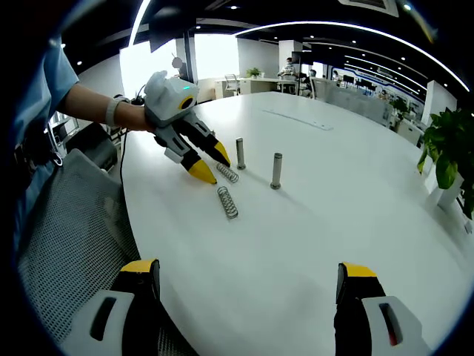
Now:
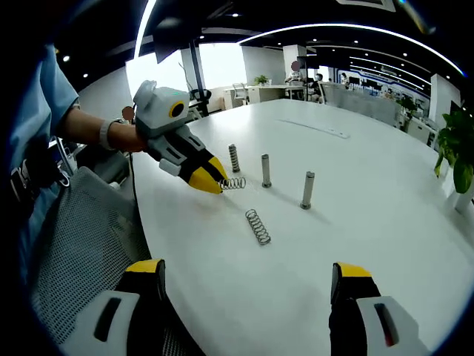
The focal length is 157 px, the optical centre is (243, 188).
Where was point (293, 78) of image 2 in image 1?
[286, 72]
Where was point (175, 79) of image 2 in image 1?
[168, 68]
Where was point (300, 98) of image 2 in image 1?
[291, 92]
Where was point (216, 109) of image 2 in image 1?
[207, 99]
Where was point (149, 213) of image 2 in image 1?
[133, 192]
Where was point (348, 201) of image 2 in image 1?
[319, 185]
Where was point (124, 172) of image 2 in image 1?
[112, 160]
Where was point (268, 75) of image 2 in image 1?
[261, 68]
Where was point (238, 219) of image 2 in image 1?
[211, 196]
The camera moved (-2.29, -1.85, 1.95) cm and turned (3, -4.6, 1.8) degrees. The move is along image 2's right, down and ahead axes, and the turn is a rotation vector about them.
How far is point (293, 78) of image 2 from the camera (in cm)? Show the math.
In image 1: (286, 72)
Lens distortion: too large to triangulate
Depth ≈ 313.2 cm
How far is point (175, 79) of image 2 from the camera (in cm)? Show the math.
In image 1: (168, 68)
Lens distortion: too large to triangulate
Depth ≈ 316.2 cm
